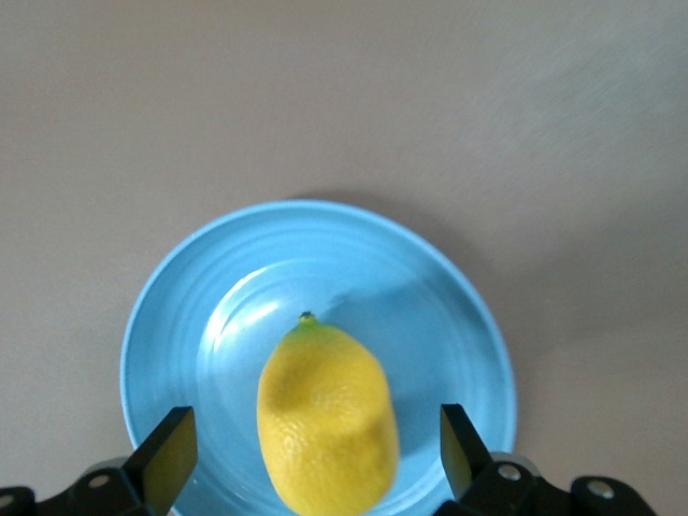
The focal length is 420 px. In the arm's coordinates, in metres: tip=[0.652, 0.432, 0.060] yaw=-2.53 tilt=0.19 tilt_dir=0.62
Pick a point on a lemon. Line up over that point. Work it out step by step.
Lemon: at (326, 418)
Going straight down, the gripper lands at: (319, 411)
Gap right in the image ≈ 0.003 m
Gap up in the image ≈ -0.002 m
Image right, in the arm's axes = (cos(yaw), sin(yaw)) = (cos(-2.53), sin(-2.53)) = (-0.819, -0.574)
Image up, in the arm's axes = (-sin(yaw), cos(yaw)) = (0.574, -0.819)
Move = gap right · image right + gap up · image up = 0.003 · (-0.819, -0.574) + (-0.002) · (0.574, -0.819) = (-0.004, 0.000) m
New position = tip + move = (0.652, 0.432) + (-0.004, 0.000) = (0.648, 0.432) m
Length of the move = √((-0.004)² + 0.000²) = 0.004 m
Lined up already (within 0.02 m)? 0.004 < 0.02, so yes
